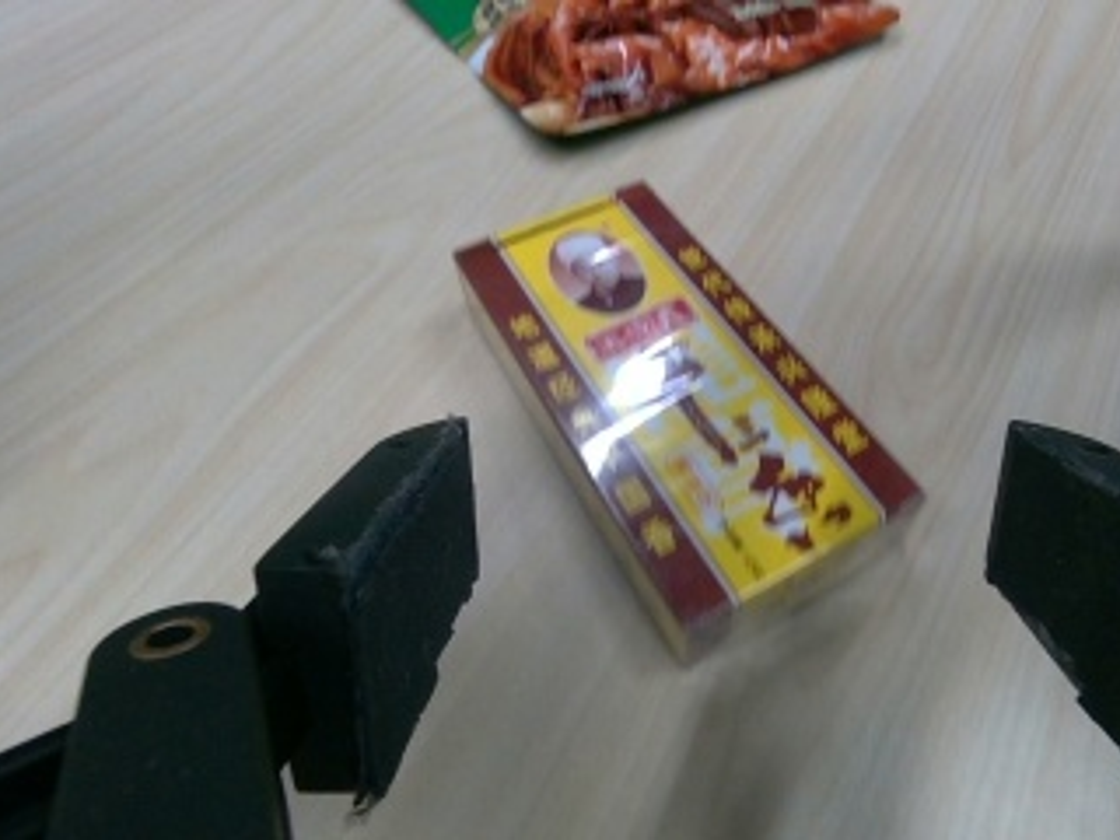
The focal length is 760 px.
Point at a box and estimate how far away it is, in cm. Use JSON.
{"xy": [736, 477], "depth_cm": 15.7}
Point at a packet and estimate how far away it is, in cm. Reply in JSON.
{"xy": [593, 61], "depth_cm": 27.5}
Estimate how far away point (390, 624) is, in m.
0.073
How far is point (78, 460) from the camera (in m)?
0.189
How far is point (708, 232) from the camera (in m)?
0.238
